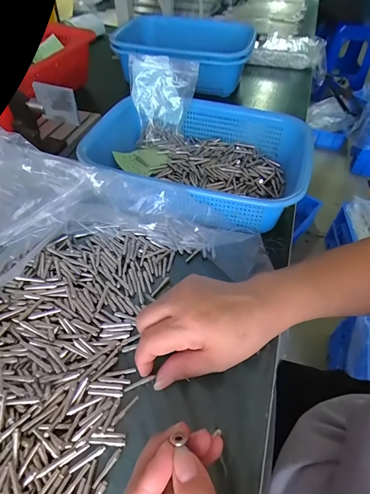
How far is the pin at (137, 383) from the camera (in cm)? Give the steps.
Opposite edges: (123, 390), (155, 376)
Physical size ≈ 3.1 cm
Apparent size = √((155 − 123)² + (390 − 376)²) = 35 px
Focal length ≈ 310 px
Distance = focal length × physical size / apparent size = 310 × 3.1 / 35 = 27.5 cm
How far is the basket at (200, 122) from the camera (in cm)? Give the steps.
Opposite edges: (108, 110), (306, 191)
Physical size ≈ 30.4 cm
Apparent size = √((306 − 108)² + (191 − 110)²) = 214 px
Distance = focal length × physical size / apparent size = 310 × 30.4 / 214 = 44.0 cm
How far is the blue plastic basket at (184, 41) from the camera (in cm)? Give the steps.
Opposite edges: (109, 40), (248, 60)
Physical size ≈ 30.9 cm
Apparent size = √((248 − 109)² + (60 − 40)²) = 140 px
Distance = focal length × physical size / apparent size = 310 × 30.9 / 140 = 68.4 cm
